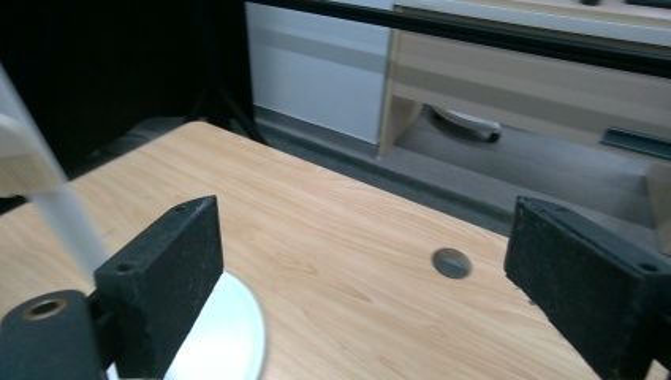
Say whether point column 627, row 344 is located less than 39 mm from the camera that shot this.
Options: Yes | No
No

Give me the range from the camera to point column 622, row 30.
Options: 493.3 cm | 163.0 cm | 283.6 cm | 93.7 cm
93.7 cm

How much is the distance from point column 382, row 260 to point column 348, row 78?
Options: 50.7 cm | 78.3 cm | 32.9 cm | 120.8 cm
120.8 cm

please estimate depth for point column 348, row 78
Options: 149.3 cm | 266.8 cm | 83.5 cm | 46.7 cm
149.3 cm

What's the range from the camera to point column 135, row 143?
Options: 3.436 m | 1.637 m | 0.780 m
1.637 m

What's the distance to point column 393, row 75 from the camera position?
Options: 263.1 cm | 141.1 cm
141.1 cm

